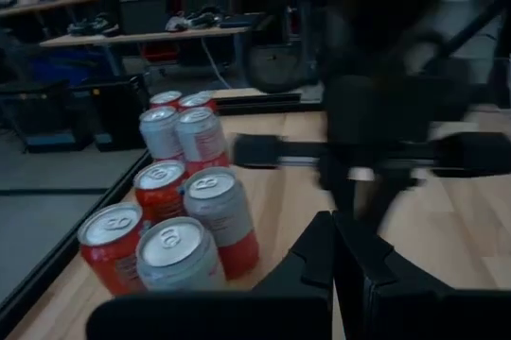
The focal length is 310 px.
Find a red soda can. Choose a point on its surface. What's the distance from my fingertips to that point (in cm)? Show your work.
Where the fingertips would meet: pixel (327, 226), depth ≈ 11.0 cm
Red soda can: pixel (199, 131), depth ≈ 45.7 cm
Forward = object depth - fingertip depth = 45.7 - 11.0 = 34.7 cm
Right of the fingertips ≈ -15.9 cm
Down from the fingertips ≈ -8.0 cm
Straight-line distance = √(forward² + right² + down²) = √(34.7² + (-15.9)² + (-8.0)²) = 39.0 cm
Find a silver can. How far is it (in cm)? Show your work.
Position in the image: (178, 259)
Edges: (136, 254), (217, 253)
Size in pixels = √((217 - 136)² + (254 - 253)²) = 81 px
True size ≈ 6.4 cm
Distance = focal length × true size / size in pixels = 310 × 6.4 / 81 = 24.5 cm
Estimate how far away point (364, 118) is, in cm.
15.8
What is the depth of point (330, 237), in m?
0.08
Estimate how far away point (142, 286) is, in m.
0.29
